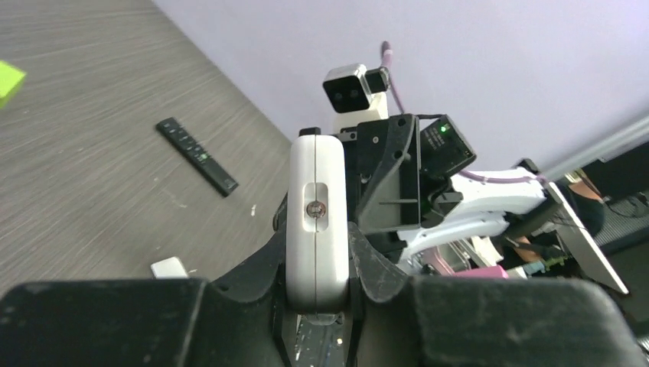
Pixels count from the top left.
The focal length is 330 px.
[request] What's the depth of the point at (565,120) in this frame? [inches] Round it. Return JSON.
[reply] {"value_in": 28}
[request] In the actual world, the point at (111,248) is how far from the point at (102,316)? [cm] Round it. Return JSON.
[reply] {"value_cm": 39}
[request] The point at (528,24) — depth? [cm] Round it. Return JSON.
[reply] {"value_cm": 64}
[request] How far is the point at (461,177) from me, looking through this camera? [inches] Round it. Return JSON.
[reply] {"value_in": 18}
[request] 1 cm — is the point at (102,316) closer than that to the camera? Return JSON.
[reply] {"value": false}
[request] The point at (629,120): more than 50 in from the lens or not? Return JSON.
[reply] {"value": false}
